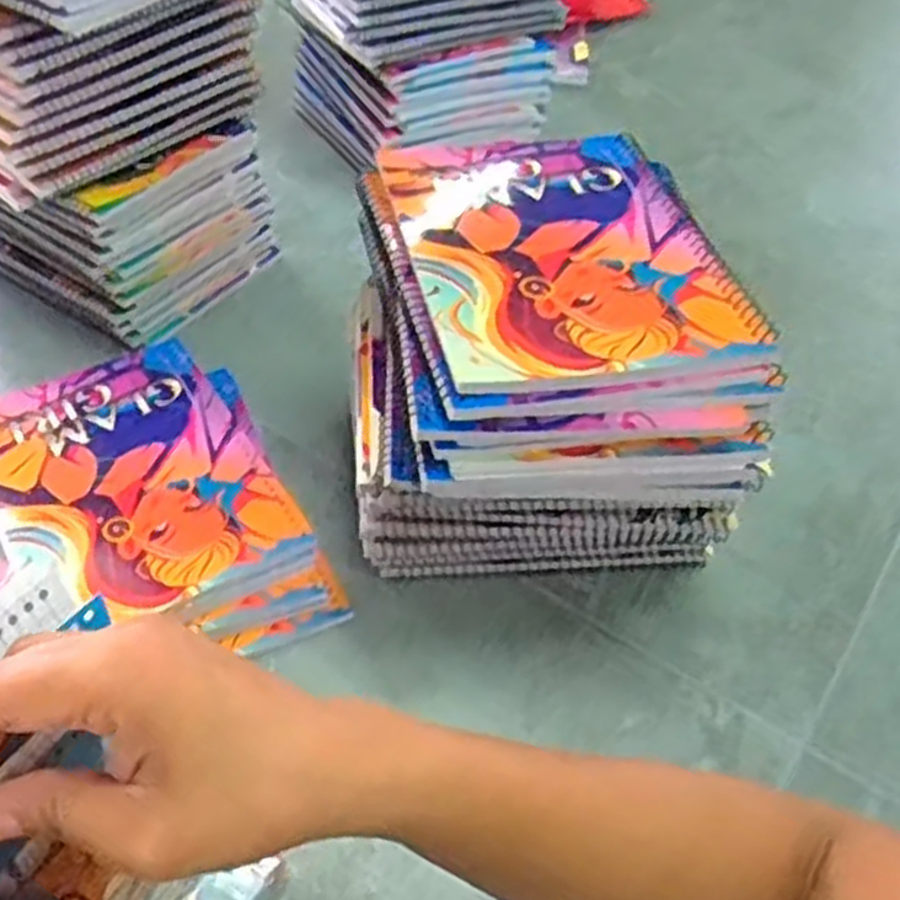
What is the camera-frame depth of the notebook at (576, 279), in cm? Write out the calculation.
Opposite edges: (378, 160), (774, 349)
Real size across the line of sight ≈ 21.2 cm
Size in the image = √((774 - 378)² + (349 - 160)²) = 439 px
Focal length ≈ 920 px
Distance from the camera = focal length · real size / size in the image = 920 · 21.2 / 439 = 44.4 cm
